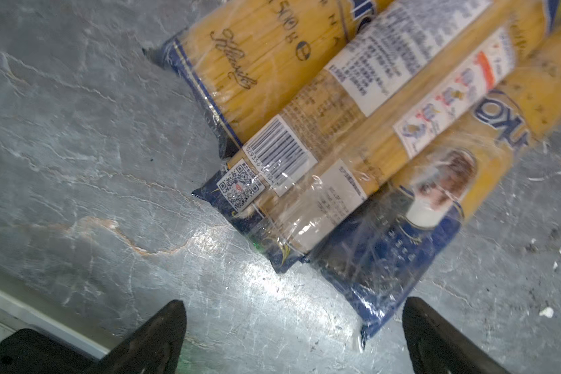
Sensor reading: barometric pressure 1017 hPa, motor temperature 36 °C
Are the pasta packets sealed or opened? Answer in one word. Sealed
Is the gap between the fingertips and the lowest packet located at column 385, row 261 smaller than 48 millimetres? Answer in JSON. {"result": false}
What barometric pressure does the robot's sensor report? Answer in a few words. 1017 hPa
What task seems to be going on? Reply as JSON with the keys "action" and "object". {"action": "picking up", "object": "packet of pasta"}
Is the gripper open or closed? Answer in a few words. It is open.
